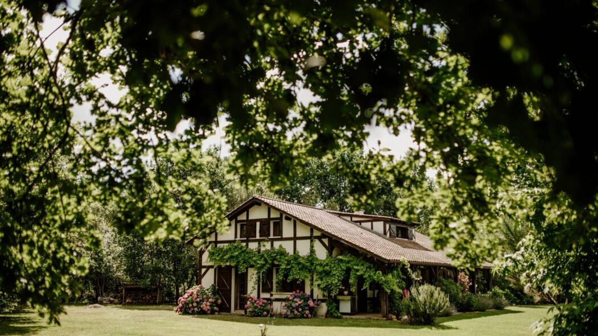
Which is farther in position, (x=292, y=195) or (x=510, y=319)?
(x=292, y=195)

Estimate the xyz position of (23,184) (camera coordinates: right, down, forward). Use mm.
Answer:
(-5224, 313, 8102)

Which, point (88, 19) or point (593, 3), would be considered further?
point (88, 19)

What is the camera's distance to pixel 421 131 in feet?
19.7

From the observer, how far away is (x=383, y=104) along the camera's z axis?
4652 mm

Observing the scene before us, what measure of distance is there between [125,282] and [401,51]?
37.1m

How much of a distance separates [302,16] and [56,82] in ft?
14.8

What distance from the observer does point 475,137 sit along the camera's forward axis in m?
7.76

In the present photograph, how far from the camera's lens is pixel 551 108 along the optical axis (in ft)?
7.52

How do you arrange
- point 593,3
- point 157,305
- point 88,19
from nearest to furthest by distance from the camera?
point 593,3, point 88,19, point 157,305

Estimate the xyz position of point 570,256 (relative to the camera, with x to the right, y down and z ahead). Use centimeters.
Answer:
(414, 135, 650)

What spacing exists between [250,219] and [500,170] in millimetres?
18804

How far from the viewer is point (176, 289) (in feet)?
112

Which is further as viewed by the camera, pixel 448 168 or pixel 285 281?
pixel 285 281

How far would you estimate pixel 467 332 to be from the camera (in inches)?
574

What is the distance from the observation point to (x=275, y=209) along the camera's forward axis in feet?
76.3

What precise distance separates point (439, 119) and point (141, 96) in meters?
4.84

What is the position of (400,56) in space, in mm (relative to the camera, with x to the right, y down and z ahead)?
(880, -972, 3719)

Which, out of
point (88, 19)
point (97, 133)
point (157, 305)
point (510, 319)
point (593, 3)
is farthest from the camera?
point (157, 305)

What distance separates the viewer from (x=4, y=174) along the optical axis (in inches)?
279

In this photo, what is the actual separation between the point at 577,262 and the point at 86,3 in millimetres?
6959

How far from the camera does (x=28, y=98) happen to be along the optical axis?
6.77 m

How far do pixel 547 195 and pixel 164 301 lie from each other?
1361 inches
